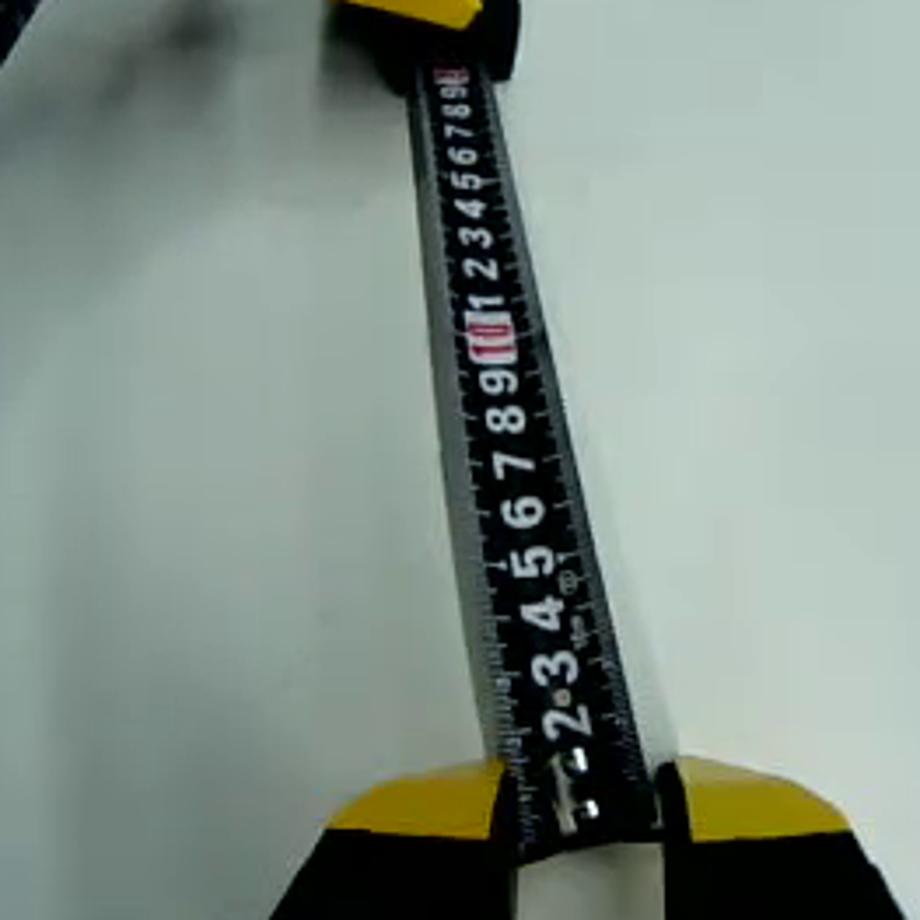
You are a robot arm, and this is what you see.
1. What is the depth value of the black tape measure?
12.7 centimetres
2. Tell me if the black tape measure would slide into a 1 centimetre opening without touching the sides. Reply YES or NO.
NO
